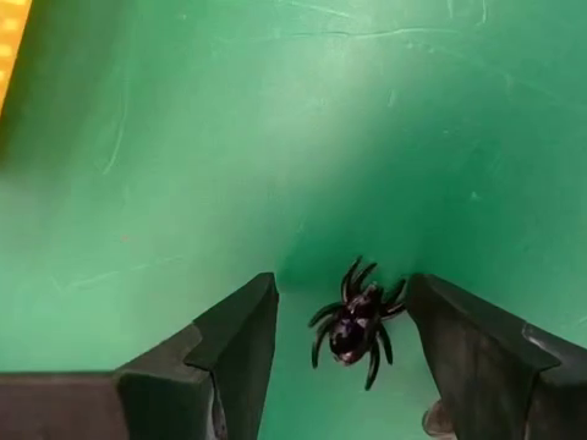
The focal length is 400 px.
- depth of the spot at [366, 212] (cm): 10.7
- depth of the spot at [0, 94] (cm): 10.7
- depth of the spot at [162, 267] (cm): 12.0
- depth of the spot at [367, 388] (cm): 12.0
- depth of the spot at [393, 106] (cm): 10.1
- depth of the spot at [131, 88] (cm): 10.9
